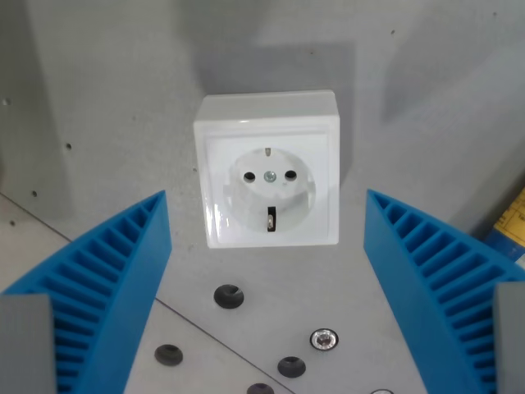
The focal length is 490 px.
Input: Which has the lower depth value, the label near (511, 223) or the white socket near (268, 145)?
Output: the white socket
